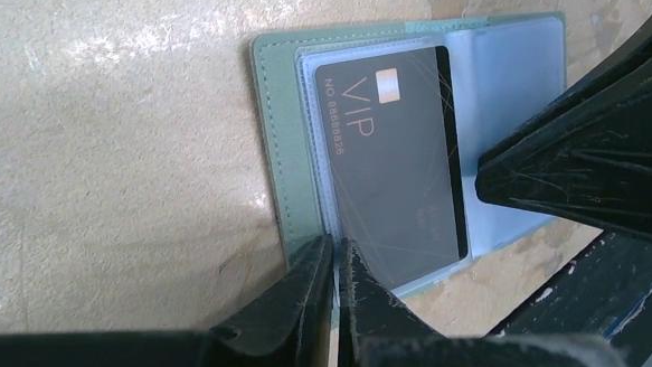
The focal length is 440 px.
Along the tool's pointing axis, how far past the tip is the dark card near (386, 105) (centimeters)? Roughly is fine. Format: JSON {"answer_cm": 4}
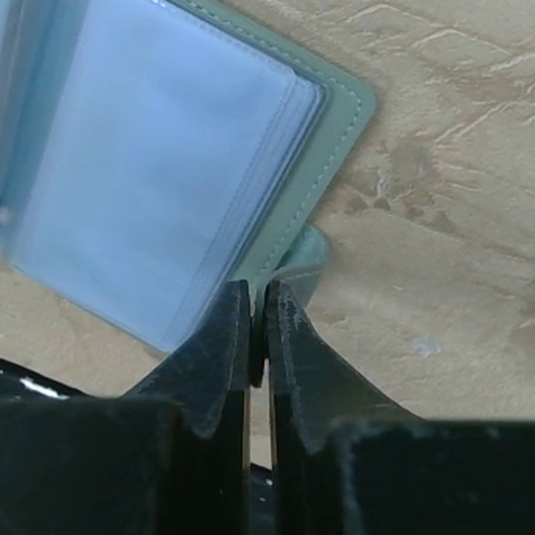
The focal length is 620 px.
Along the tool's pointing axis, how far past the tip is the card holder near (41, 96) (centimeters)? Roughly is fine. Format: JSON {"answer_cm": 5}
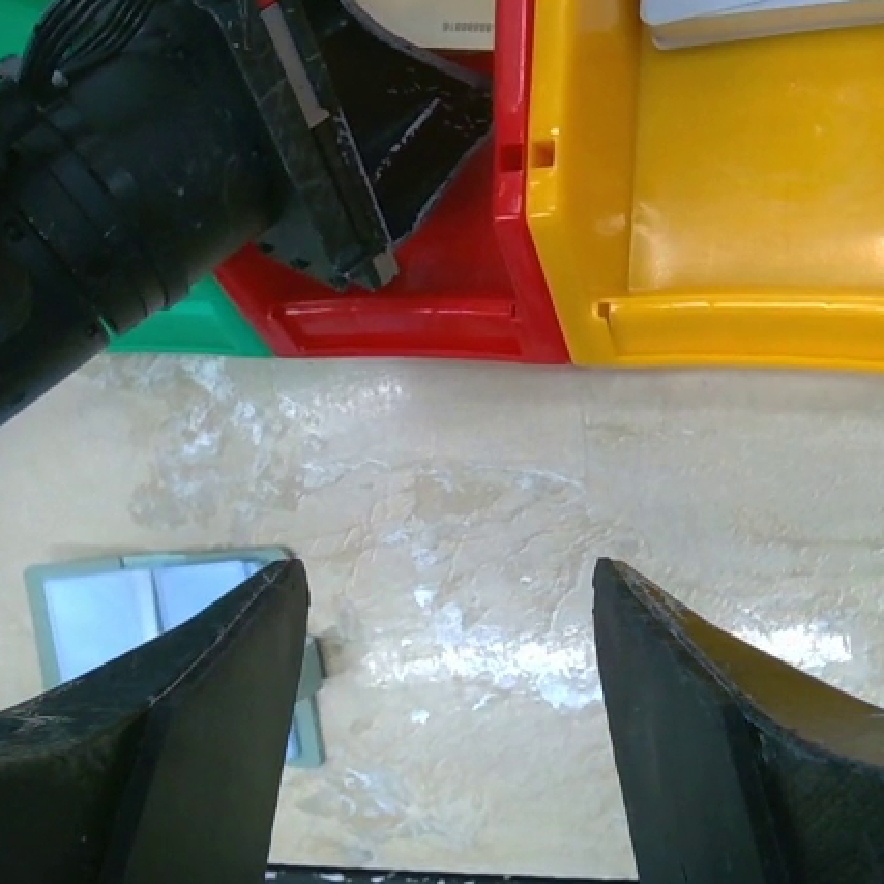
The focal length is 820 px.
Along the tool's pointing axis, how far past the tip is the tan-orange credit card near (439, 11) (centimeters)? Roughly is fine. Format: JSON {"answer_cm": 21}
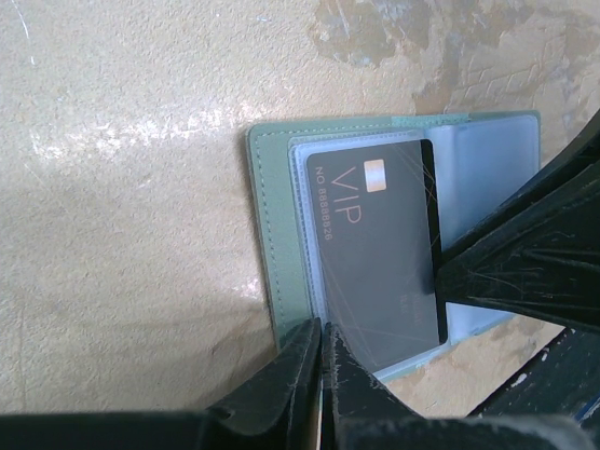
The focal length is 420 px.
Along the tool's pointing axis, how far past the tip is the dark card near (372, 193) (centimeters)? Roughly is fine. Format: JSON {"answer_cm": 4}
